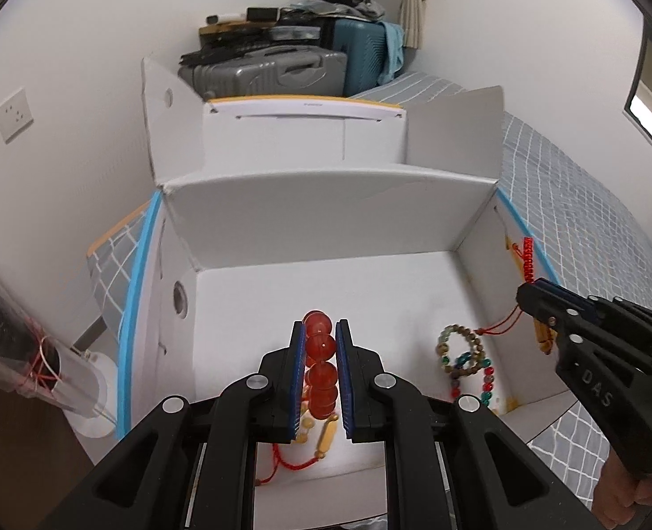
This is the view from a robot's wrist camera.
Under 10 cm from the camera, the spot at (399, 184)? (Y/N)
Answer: N.
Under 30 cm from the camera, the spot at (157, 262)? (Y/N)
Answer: Y.
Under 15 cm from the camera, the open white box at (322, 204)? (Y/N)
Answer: N.
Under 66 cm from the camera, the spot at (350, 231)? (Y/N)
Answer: Y.
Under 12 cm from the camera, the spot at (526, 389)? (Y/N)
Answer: N.
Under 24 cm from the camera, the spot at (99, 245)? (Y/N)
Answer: N.
